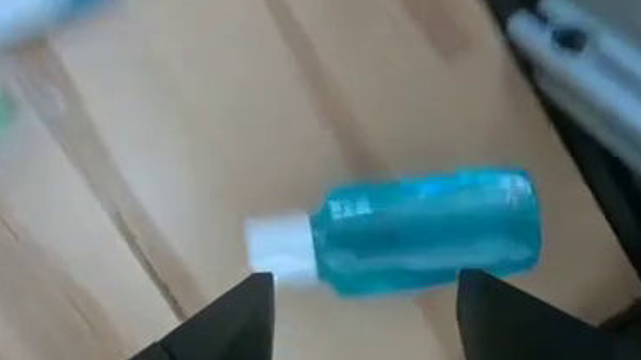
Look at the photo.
The off-center distance of the small blue bottle from the gripper centerline is 1 centimeter to the right.
With respect to the fingers, the white cap is located on the left.
The gripper's remaining advance to be level with the small blue bottle is 6 centimeters.
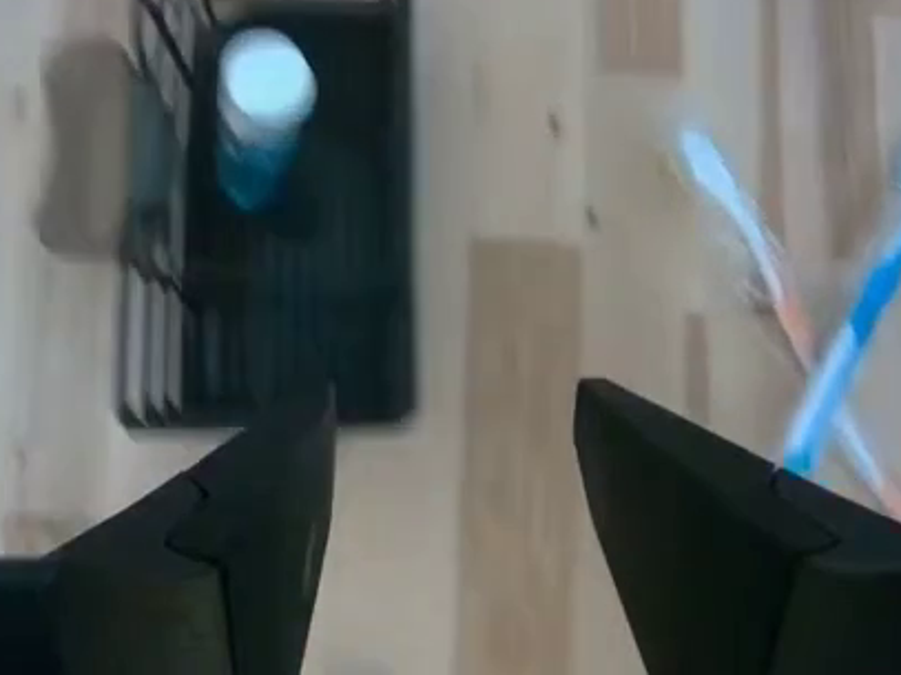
The off-center distance of the small blue bottle at (x=268, y=78) from the gripper centerline is 5 centimeters to the left.
The gripper's remaining advance to be level with the small blue bottle at (x=268, y=78) is 10 centimeters.
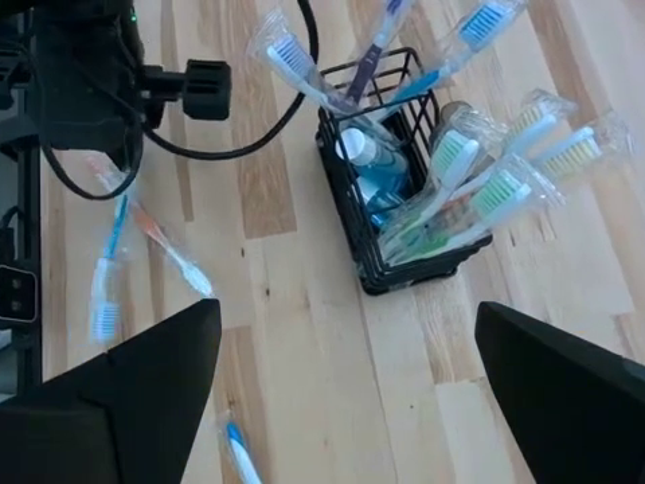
The off-center distance of the toothbrush at (x=243, y=463) from the gripper centerline is 6 centimeters to the left.
The gripper's remaining advance to be level with the toothbrush at (x=243, y=463) is 16 centimeters.
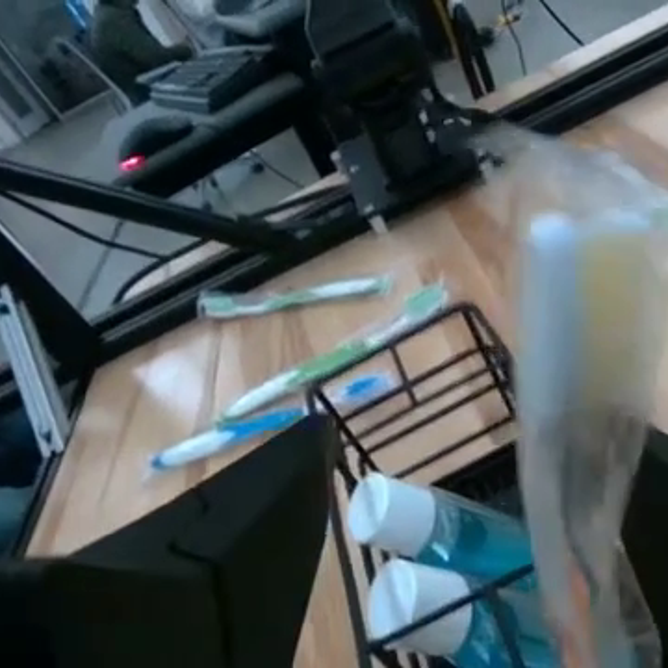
The off-center distance of the toothbrush at (x=310, y=370) from the gripper centerline is 8 centimeters to the left.
The gripper's remaining advance to be level with the toothbrush at (x=310, y=370) is 29 centimeters.
